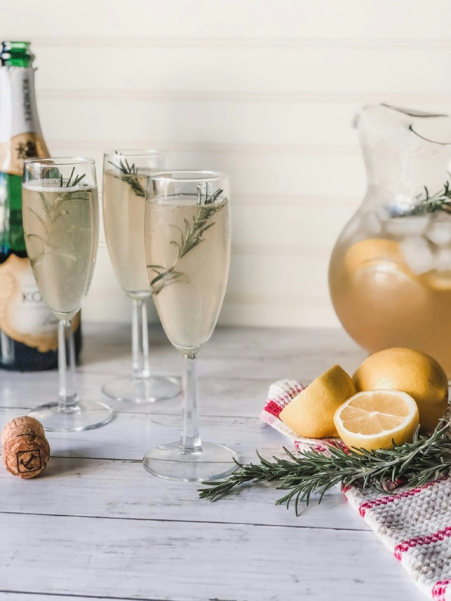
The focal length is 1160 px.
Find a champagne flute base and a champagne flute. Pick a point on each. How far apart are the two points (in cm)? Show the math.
Champagne flute base: pixel (190, 463), depth ≈ 78.3 cm
Champagne flute: pixel (188, 301), depth ≈ 74.0 cm
Offset across the image ≈ 10.9 cm
Depth offset = 78.3 - 74.0 = 4.3 cm
Total distance = √(offset across the image² + depth offset²) = √(10.9² + 4.3²) = 11.7 cm
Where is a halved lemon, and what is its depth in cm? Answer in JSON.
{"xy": [377, 419], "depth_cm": 76.9}
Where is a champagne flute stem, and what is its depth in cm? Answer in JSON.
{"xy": [189, 409], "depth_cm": 78.4}
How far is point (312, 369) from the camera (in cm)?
97.9
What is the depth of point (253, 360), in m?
1.01
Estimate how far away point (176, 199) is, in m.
0.73
